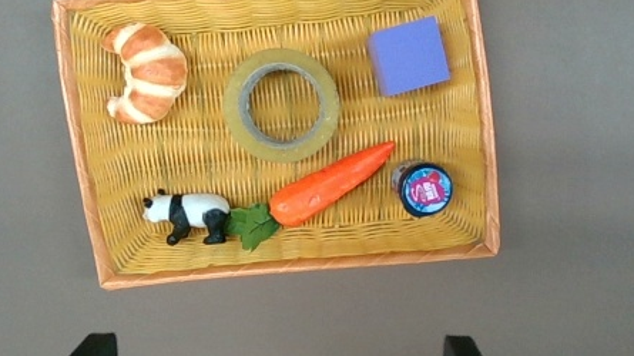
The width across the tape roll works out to 4in.
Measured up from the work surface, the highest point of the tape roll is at 2in.
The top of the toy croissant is 2in above the work surface.
